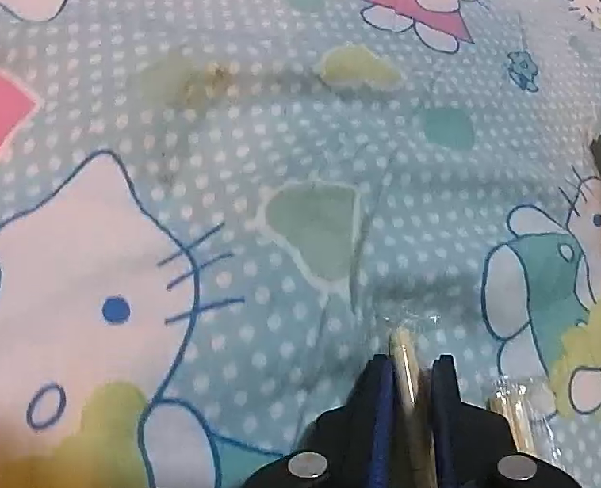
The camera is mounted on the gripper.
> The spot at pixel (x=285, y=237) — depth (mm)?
125 mm.
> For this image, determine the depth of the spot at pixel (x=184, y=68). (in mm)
139 mm.
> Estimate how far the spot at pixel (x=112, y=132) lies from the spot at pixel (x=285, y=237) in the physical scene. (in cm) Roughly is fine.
6 cm.
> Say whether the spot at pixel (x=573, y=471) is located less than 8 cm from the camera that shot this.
Nope.
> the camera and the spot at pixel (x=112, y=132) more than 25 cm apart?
Nope.
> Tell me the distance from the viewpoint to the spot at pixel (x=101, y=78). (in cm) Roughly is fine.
13 cm.
